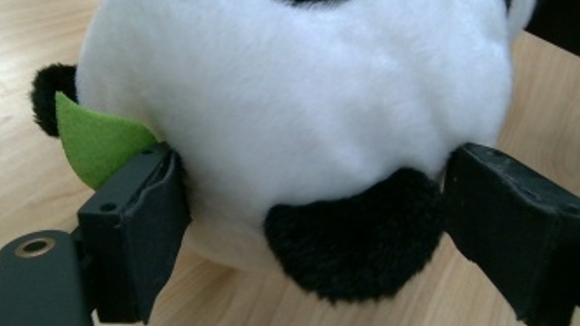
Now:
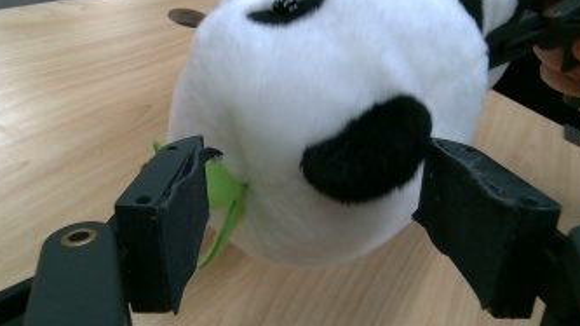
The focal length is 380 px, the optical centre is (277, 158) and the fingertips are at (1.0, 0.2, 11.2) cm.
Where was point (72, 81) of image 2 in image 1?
[62, 29]
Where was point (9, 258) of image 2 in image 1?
out of view
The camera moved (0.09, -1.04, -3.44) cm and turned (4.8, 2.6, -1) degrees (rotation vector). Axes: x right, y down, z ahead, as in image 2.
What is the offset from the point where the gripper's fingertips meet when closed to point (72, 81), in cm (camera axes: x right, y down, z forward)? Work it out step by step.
Match in image 1: (62, 29)
Lens distortion: small
Without the rotation = (62, 29) rotated by (-4.8, -2.6, 1) degrees = (46, 57)
Shift in x = 46 - 72 = -26 px
Pixels from centre = 46 - 277 = -231 px
Depth = (focal length * move right - pixels from centre * move ahead) / shift = (380 * 0.09 - (-231) * (-3.44)) / (-26) = (34.2 - 794.64) / (-26) = -760.44 / (-26) = 29.2 cm
Right of the camera: about -15.9 cm
Down from the camera: about -6.1 cm
Offset = (right, down, depth) - fingertips = (-15.9, -6.1, 29.2) - (1.0, 0.2, 11.2) = (-16.9, -6.3, 18.0) cm
Between the fingers? no
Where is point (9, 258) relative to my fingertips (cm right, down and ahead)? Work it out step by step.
Match in image 1: out of view, so can't triangulate
Depth: about 18.6 cm
Right of the camera: about -13.3 cm
Down from the camera: about 5.0 cm
Offset = (right, down, depth) - fingertips = (-13.3, 5.0, 18.6) - (1.0, 0.2, 11.2) = (-14.3, 4.8, 7.4) cm
Between the fingers? no
